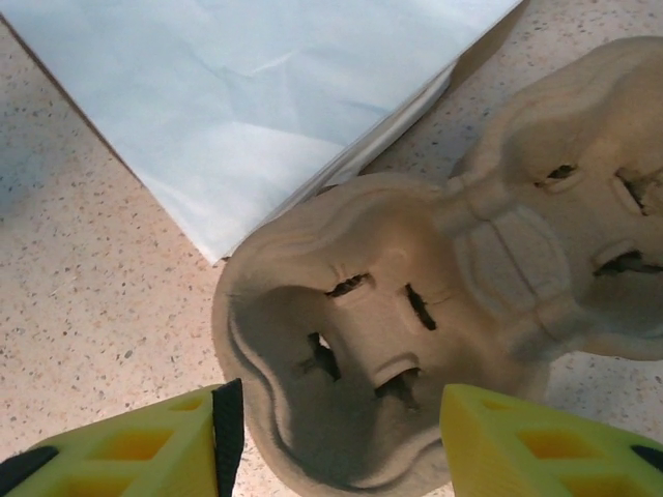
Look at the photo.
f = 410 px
how far away is point (341, 136) from the pulp cup carrier at (414, 291)
Report lengths in cm. Answer in a sentence.
=> It's about 7.7 centimetres.
Let me know the depth of point (306, 398). Report lengths in cm. Answer in a sentence.
=> It's 14.8 centimetres away.
Which is at less depth: point (124, 53) or point (589, 98)? Answer in a sentence.
=> Point (589, 98) is nearer.
What's the straight distance from point (306, 398) over to point (124, 53)? Report lengths in cm. Tell me briefly.
=> About 17.8 centimetres.
please estimate depth for the pulp cup carrier at (414, 291)
Report lengths in cm. Tell me briefly.
=> 17.7 centimetres.
What depth would a depth sensor at the camera report for point (127, 181)? Report lengths in cm. Answer in a sentence.
=> It's 24.8 centimetres away.
distance from point (587, 280) to point (25, 202)? Report lengths in cm. Tell me briefly.
=> 30.9 centimetres
Camera-to-point (25, 202) range? Report lengths in cm. Tell me briefly.
=> 24.8 centimetres or so.
